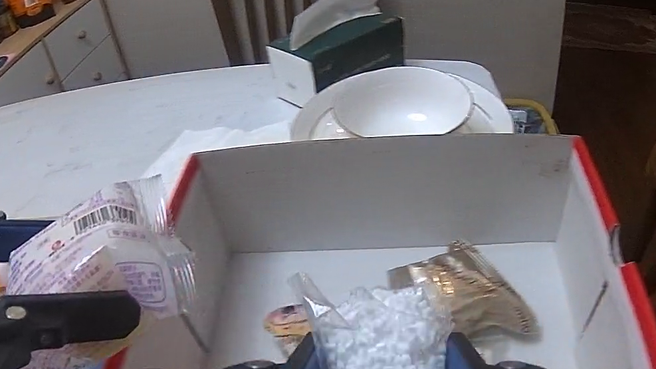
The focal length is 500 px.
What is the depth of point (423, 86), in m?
0.42
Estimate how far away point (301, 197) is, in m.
0.36
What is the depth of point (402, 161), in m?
0.34
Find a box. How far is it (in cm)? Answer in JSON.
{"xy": [359, 44], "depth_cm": 53.2}
